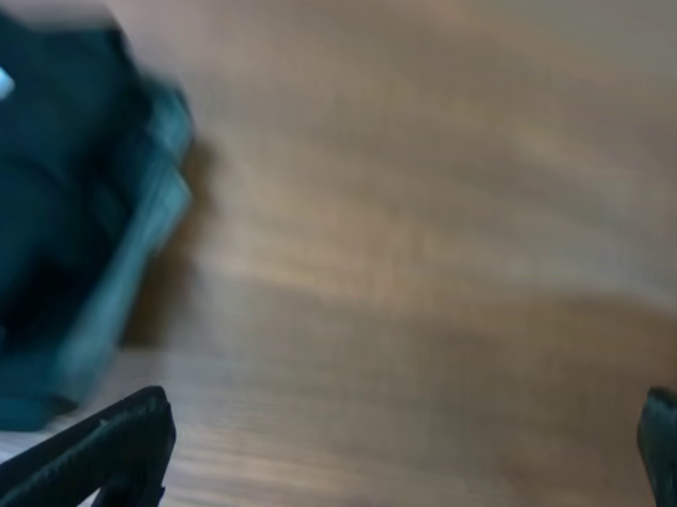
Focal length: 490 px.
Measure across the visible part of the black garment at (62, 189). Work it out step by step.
Actual span ≈ 25.5 cm
Edges: (62, 28), (62, 414)
Apparent span = 414 - 28 = 386 px
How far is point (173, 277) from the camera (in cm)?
37.9
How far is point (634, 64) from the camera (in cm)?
61.1
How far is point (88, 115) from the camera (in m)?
0.296
